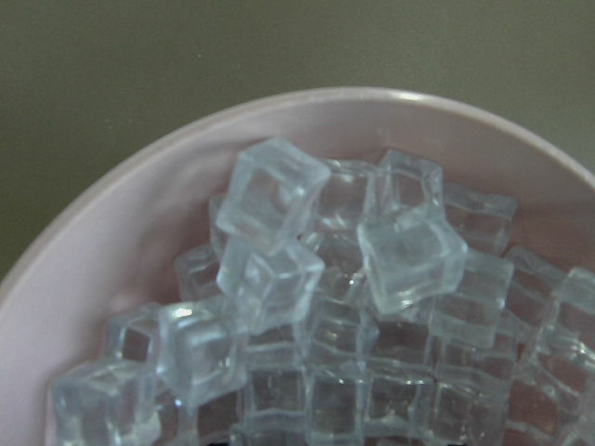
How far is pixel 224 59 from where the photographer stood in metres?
0.214

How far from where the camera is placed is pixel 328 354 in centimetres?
15.1

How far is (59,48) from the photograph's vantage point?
0.199 m

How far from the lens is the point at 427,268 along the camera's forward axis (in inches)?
5.58

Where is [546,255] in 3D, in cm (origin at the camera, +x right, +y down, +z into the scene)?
(8.6, 1.2, 14.9)

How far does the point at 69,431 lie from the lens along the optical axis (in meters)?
0.115

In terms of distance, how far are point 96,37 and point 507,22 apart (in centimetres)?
22.6

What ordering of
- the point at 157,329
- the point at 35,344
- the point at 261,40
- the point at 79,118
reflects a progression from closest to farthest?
the point at 35,344
the point at 157,329
the point at 79,118
the point at 261,40

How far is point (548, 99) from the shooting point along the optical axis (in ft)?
0.815

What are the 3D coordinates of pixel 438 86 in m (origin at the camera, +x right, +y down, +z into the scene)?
(0.076, -0.074, 0.235)

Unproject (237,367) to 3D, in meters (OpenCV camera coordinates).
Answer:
(-0.020, 0.048, 0.142)

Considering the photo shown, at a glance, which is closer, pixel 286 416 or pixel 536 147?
pixel 536 147

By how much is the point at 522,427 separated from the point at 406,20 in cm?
20.5

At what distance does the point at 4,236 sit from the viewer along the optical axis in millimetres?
180

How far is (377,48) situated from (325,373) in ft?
0.561

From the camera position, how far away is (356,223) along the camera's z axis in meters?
0.144

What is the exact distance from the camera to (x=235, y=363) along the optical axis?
141 mm

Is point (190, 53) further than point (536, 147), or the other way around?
point (190, 53)

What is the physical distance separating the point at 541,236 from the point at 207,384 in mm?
121

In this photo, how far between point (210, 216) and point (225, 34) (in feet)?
0.399

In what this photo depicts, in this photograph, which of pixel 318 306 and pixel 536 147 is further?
pixel 318 306

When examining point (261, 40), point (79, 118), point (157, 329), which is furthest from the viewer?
point (261, 40)

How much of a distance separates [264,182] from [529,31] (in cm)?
21.8
